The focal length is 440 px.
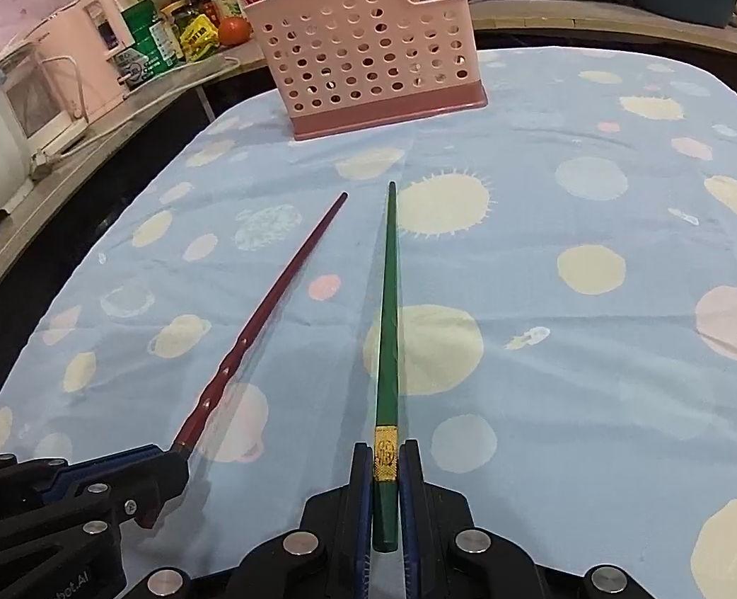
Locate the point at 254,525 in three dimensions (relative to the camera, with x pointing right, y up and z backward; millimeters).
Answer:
(-46, -87, -152)

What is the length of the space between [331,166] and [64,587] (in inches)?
12.58

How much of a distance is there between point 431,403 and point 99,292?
11.62 inches

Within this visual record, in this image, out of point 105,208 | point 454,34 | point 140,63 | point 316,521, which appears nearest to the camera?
point 316,521

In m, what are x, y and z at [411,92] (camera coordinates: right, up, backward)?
(0.035, 0.183, -0.354)

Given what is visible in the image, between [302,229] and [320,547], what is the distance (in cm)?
23.4

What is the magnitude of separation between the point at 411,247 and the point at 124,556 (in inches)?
8.50

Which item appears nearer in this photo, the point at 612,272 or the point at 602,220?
the point at 612,272

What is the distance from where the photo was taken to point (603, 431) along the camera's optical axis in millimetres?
140

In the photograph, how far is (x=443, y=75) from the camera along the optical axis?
0.343 m

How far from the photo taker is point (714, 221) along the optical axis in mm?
192

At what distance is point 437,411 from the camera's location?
0.167m

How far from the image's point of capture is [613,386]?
0.495ft

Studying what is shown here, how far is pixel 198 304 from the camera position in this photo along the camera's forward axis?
0.261m

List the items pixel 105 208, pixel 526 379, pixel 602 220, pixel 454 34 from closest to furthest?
pixel 526 379 < pixel 602 220 < pixel 454 34 < pixel 105 208

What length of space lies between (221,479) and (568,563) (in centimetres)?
14.2

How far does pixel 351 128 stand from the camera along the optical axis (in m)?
0.381

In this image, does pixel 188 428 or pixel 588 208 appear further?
pixel 588 208

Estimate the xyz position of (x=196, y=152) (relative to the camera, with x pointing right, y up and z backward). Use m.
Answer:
(-0.207, 0.180, -0.480)

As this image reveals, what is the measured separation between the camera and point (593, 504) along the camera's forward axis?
12.3 centimetres

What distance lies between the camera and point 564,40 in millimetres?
521

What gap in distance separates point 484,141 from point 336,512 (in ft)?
0.936

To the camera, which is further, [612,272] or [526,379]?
[612,272]
